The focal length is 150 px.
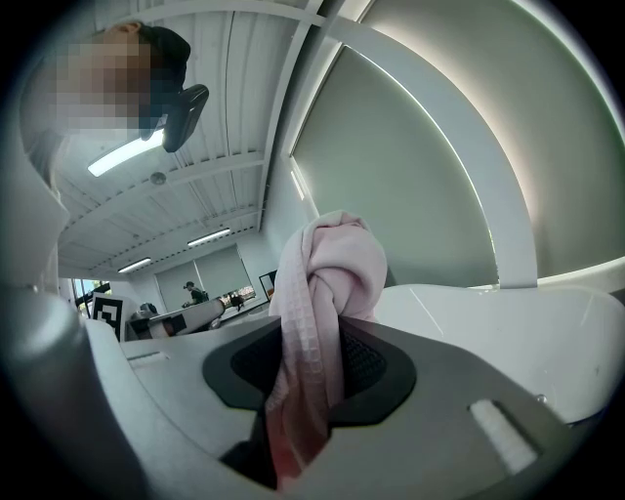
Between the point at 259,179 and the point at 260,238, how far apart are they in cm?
236.3

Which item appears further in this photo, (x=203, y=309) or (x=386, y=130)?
(x=386, y=130)

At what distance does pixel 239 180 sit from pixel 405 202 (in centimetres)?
269.7

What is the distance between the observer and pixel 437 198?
2.316 ft

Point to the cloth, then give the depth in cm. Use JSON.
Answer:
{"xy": [327, 274], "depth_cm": 9.6}

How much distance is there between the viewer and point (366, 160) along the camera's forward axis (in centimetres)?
103.1

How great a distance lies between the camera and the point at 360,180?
1154 mm

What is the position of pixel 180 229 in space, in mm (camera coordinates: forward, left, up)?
(2863, 3180, 338)

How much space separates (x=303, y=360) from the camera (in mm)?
76

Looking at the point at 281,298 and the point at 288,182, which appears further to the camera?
the point at 288,182

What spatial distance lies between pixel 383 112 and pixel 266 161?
5.935 feet

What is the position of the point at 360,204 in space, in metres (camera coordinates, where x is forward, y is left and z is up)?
(1.251, -0.429, 0.349)

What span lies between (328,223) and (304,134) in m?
1.930

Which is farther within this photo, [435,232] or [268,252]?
[268,252]

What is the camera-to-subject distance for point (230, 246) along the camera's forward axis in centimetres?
436.6

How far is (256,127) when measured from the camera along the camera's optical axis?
157.1 centimetres

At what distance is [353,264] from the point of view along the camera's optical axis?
0.325 feet

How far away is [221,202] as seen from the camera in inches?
112.30
